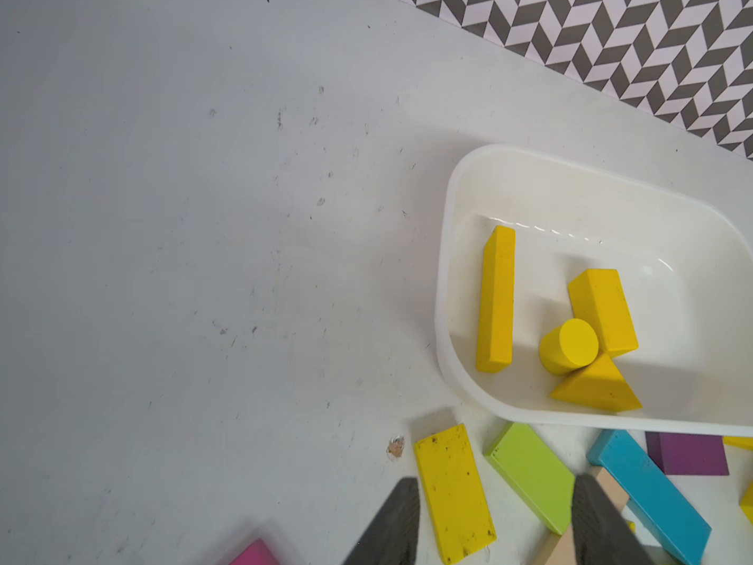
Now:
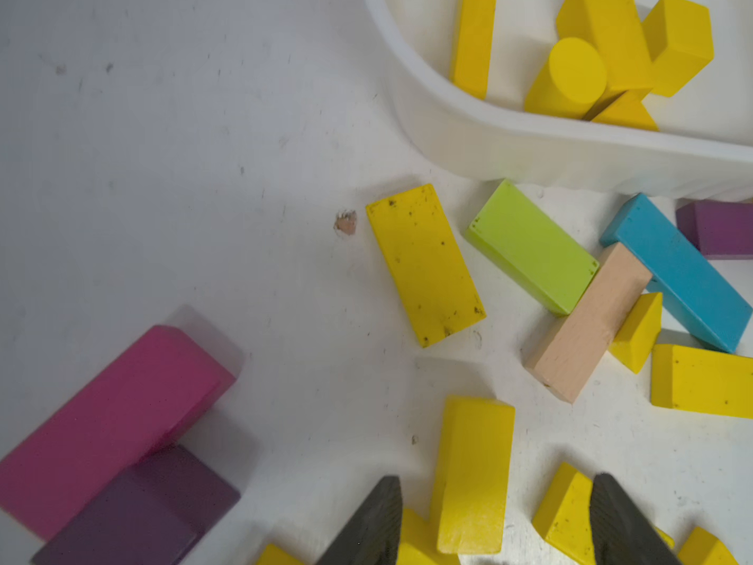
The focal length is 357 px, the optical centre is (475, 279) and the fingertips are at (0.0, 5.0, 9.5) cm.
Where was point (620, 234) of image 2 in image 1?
[603, 459]
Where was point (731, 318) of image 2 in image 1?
[693, 538]
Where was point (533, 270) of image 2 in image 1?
[534, 494]
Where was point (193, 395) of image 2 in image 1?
out of view
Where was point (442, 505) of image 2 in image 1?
out of view
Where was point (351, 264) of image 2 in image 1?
[396, 481]
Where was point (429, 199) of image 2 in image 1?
[461, 436]
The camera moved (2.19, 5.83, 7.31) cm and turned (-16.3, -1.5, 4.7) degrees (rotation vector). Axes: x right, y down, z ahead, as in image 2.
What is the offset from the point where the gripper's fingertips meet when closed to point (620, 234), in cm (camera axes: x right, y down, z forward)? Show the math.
In image 1: (603, 459)
Lens distortion: small, but non-square pixels can throw off triangulation
Estimated depth ≈ 18.7 cm
Right of the camera ≈ 7.6 cm
Down from the camera ≈ -2.2 cm
Offset = (right, down, depth) - fingertips = (7.6, -2.2, 18.7) - (0.0, 5.0, 9.5) = (7.6, -7.2, 9.2) cm
If I closed now, would that point be between the fingertips? no
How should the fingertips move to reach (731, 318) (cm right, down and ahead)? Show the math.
In image 1: (693, 538)
Lens distortion: small, but non-square pixels can throw off triangulation
Estimated depth ≈ 19.8 cm
Right of the camera ≈ 14.1 cm
Down from the camera ≈ 2.0 cm
Offset = (right, down, depth) - fingertips = (14.1, 2.0, 19.8) - (0.0, 5.0, 9.5) = (14.1, -3.0, 10.3) cm
If I closed now, would that point be between the fingertips? no
